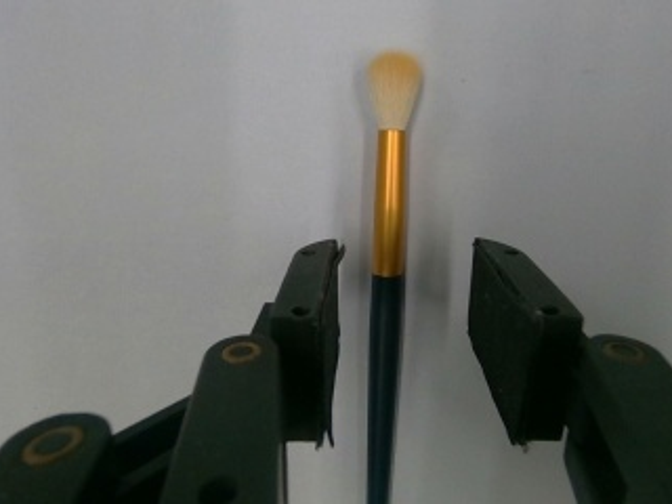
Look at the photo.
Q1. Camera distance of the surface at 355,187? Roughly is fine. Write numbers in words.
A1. One hundred seventeen millimetres

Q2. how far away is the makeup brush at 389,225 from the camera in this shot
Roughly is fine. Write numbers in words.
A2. One hundred thirteen millimetres

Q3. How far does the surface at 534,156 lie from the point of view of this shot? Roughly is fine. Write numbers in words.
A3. One hundred nine millimetres

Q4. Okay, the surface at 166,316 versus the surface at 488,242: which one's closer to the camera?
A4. The surface at 488,242

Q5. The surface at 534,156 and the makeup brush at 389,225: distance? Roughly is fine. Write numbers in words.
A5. Thirty-nine millimetres

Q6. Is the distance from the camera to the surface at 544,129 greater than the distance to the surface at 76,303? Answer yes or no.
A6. No

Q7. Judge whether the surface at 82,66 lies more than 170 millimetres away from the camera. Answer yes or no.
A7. No

